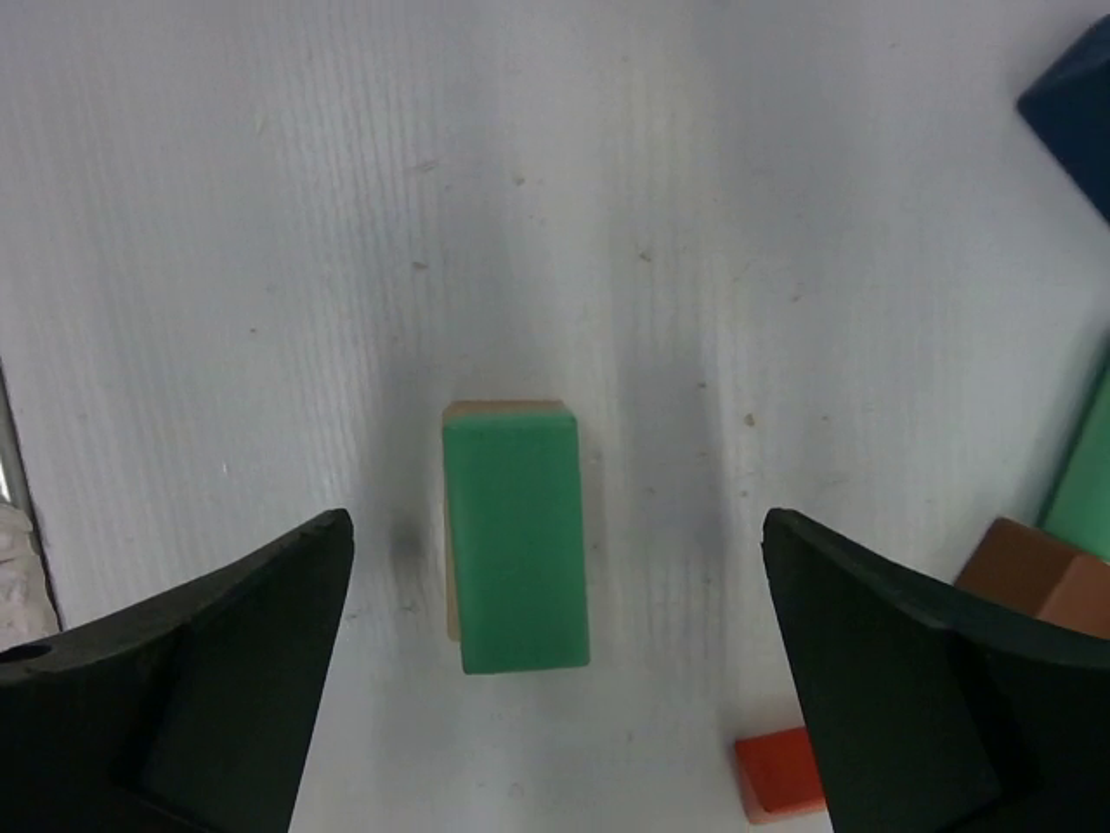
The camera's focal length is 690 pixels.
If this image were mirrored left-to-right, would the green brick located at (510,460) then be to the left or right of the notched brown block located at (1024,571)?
Right
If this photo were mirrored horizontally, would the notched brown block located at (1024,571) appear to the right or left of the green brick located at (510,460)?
Left
